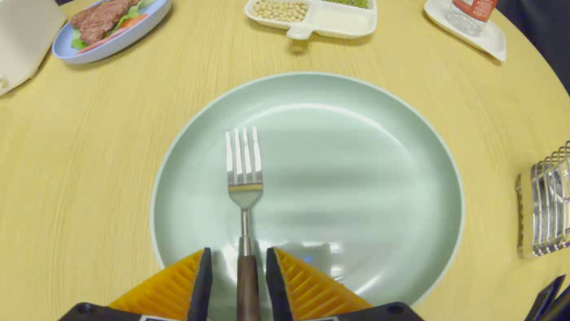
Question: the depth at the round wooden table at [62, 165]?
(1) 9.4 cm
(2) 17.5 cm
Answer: 2

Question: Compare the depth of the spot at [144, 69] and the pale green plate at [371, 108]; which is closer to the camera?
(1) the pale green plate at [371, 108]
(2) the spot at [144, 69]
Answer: 1

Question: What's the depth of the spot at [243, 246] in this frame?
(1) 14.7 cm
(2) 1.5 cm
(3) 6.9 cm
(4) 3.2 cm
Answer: 1

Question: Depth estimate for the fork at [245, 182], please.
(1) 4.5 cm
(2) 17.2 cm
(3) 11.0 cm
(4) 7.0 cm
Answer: 2

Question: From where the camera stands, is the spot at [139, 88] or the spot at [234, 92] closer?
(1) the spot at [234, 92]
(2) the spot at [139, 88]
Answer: 1

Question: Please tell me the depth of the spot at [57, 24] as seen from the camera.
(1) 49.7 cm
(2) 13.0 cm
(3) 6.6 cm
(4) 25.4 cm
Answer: 4

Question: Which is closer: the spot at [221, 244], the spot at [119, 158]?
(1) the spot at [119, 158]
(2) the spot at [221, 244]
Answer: 2

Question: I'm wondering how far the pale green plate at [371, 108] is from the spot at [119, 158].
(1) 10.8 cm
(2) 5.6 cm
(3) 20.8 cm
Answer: 3

